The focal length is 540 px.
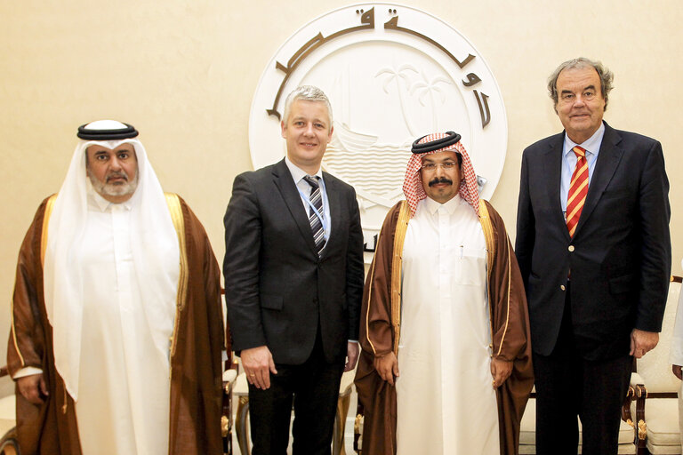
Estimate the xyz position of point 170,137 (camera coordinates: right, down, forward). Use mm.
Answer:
(-1153, -608, 3615)

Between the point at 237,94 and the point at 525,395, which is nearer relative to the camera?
the point at 525,395

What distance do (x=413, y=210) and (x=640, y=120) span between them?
2.12 metres

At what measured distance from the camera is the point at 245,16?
354 cm

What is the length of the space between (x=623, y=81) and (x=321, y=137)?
2.38 meters

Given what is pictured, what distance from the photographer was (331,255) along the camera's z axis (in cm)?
225

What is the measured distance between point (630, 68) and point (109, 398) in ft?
11.8

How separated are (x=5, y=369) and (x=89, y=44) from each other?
7.01ft

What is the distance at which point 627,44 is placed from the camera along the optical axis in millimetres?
3516

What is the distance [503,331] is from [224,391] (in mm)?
1378

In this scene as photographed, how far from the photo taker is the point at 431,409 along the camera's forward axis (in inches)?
91.4

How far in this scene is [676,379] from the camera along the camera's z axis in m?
3.06

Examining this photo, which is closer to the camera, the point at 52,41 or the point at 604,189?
the point at 604,189

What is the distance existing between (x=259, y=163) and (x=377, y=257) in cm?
152

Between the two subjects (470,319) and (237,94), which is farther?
(237,94)

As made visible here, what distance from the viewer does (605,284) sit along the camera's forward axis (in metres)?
2.18

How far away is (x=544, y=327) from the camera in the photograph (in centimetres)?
228

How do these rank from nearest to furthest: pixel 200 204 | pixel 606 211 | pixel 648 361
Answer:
1. pixel 606 211
2. pixel 648 361
3. pixel 200 204

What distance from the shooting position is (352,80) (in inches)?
139

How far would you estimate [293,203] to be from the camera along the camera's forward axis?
2.24m

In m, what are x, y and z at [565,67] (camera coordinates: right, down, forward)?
(0.96, -0.69, 2.31)

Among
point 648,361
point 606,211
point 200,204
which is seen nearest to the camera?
point 606,211

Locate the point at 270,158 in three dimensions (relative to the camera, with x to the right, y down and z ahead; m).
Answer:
(-0.47, -0.46, 3.58)
